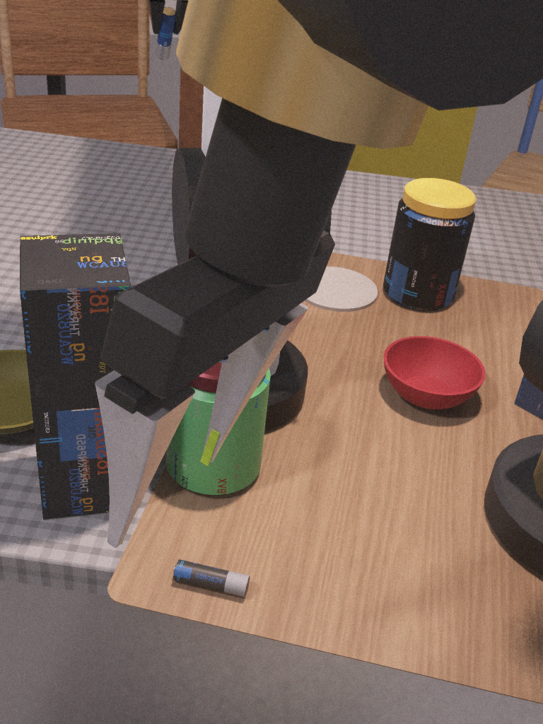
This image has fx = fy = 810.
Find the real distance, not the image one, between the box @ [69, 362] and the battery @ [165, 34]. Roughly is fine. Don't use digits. sixty-five centimetres
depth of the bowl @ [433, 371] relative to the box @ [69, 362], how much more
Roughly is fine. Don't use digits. twenty-six centimetres
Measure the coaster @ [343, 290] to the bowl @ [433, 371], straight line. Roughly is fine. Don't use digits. seventeen centimetres
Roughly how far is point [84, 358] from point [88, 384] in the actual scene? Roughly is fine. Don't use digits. two centimetres
